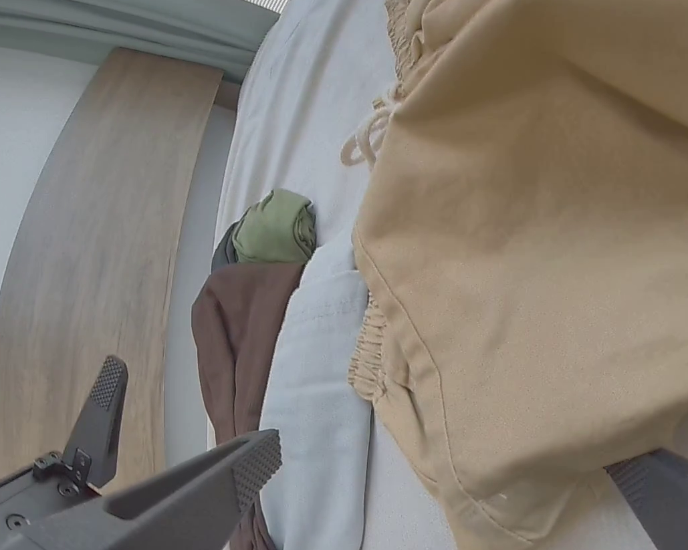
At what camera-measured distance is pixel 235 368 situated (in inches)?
14.07

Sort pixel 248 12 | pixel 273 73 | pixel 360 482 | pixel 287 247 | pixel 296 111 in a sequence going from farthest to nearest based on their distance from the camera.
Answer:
1. pixel 248 12
2. pixel 273 73
3. pixel 296 111
4. pixel 287 247
5. pixel 360 482

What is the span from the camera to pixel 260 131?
1.913 ft

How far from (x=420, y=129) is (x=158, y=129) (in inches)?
40.60

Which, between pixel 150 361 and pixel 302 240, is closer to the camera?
pixel 302 240

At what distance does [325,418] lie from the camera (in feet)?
0.724

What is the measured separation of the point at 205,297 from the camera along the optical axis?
0.391 metres

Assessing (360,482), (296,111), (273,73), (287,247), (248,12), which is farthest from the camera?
(248,12)

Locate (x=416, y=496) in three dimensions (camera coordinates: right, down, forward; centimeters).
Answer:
(3.3, 11.9, 16.6)

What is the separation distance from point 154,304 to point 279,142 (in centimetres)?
50.4

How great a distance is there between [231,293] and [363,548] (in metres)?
0.255

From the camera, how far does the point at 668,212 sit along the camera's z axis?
60 millimetres

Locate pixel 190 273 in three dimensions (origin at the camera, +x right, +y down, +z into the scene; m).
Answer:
(-0.356, -0.002, 0.804)

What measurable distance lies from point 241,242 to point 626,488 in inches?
13.48

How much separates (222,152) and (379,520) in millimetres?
989

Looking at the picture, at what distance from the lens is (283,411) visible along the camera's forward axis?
0.243 m

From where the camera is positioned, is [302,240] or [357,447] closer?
[357,447]

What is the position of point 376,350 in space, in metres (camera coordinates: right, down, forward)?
(0.017, 0.042, 0.190)

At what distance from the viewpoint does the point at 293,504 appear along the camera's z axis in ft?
0.766

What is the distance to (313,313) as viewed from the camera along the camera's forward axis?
0.768 feet

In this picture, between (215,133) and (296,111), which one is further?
(215,133)

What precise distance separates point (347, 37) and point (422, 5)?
223mm

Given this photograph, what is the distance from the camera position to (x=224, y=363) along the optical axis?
0.368 metres
